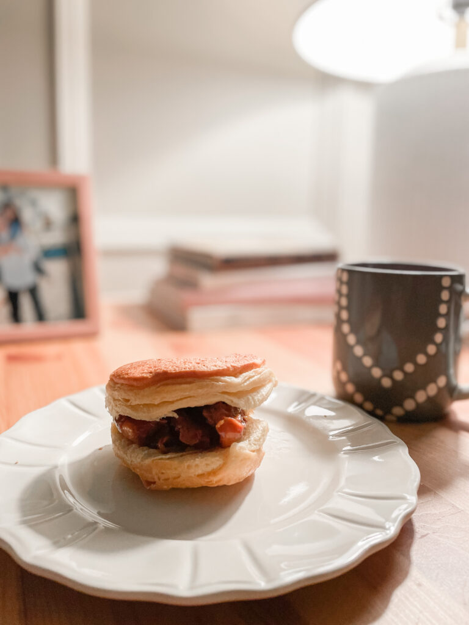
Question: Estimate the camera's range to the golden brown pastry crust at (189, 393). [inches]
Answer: Approximately 14.2 inches.

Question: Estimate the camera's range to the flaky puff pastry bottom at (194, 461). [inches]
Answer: Approximately 13.9 inches.

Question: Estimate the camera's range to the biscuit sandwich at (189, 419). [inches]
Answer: Approximately 14.7 inches.

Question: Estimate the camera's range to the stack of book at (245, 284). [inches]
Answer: Approximately 29.3 inches.

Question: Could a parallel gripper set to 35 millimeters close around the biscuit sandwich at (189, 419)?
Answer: No

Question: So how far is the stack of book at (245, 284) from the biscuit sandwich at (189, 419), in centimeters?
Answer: About 38.3 centimeters, straight-line.

